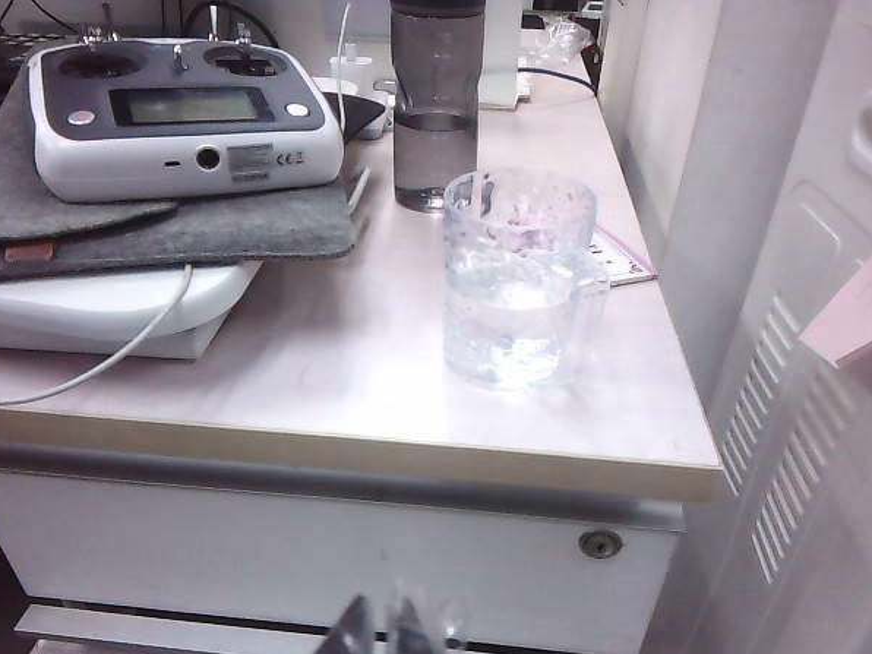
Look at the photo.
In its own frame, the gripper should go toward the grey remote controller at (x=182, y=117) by 14 centimeters to the left and 1 centimeter up.
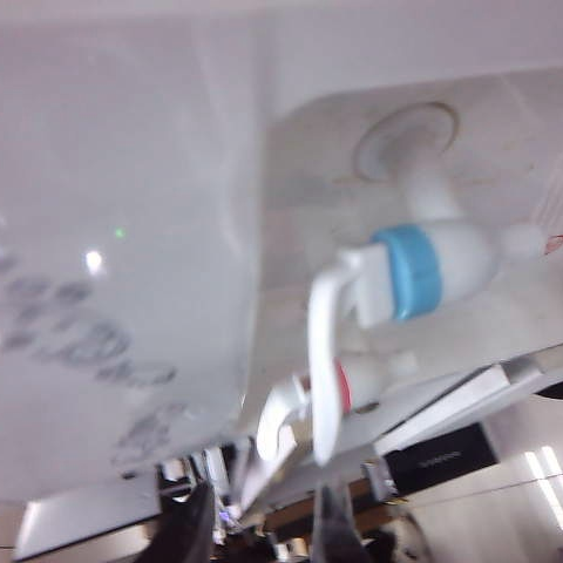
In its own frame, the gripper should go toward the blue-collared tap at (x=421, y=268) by 4 centimeters to the right and 2 centimeters up.
